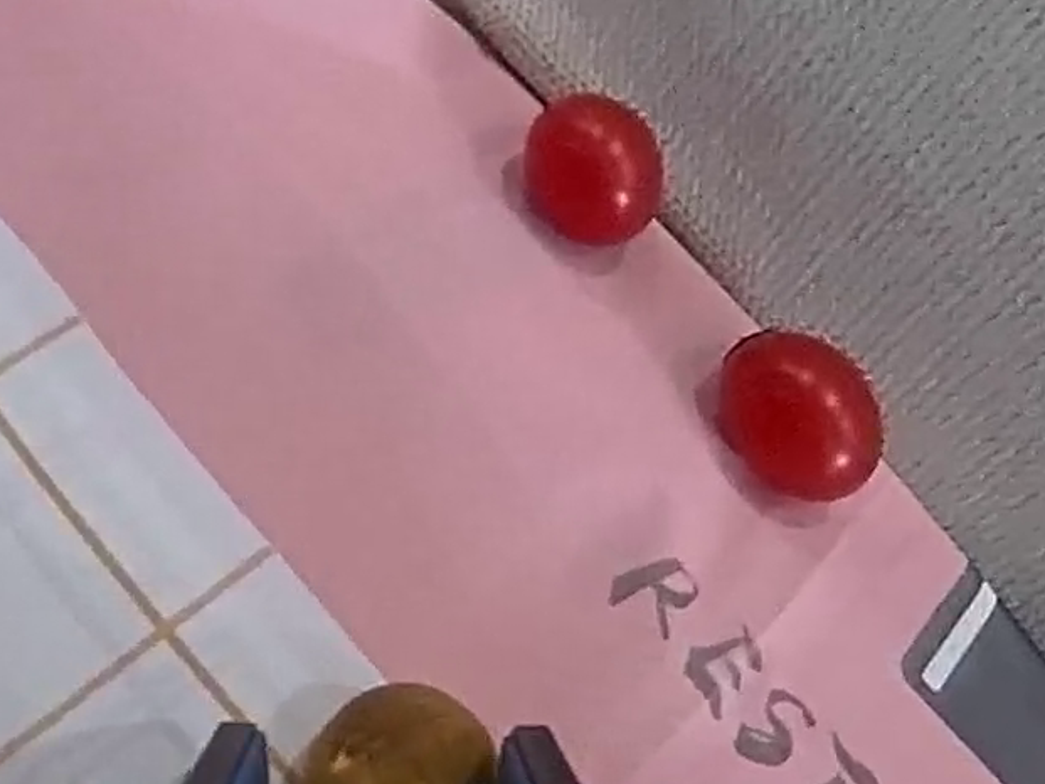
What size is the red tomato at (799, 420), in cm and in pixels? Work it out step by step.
Actual span: about 3.1 cm
Opposite edges: (799, 333), (799, 498)
Span in pixels = 498 - 333 = 165 px
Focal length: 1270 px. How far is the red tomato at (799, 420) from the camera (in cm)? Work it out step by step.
Depth = focal length * actual span / span in pixels = 1270 * 3.1 / 165 = 23.9 cm
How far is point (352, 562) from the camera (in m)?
0.19
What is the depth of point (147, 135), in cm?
21.7
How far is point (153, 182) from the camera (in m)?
0.21
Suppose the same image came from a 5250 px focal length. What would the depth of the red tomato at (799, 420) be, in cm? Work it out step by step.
Depth = focal length * actual span / span in pixels = 5250 * 3.1 / 165 = 98.6 cm
